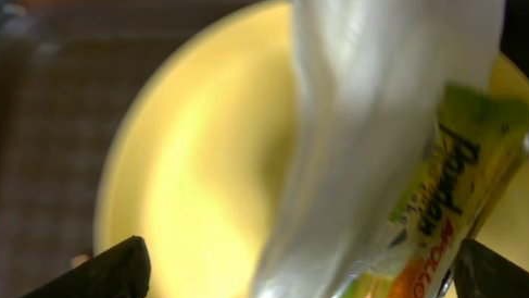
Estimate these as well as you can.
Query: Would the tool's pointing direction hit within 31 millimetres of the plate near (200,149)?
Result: nope
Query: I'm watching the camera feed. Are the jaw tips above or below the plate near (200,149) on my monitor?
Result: below
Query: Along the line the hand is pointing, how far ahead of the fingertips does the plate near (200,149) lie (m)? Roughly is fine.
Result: approximately 0.07 metres
